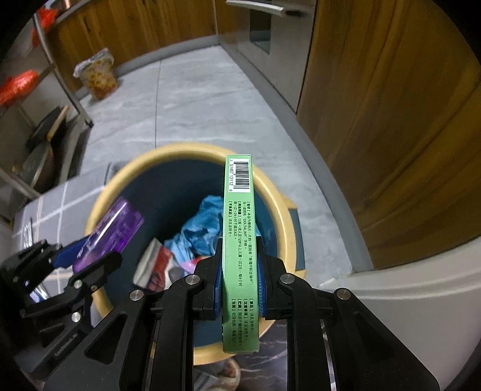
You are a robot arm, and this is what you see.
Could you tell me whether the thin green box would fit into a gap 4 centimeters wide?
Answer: yes
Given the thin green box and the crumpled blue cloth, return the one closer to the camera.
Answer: thin green box
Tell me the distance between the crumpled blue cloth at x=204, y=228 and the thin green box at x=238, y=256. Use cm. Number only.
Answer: 22.3
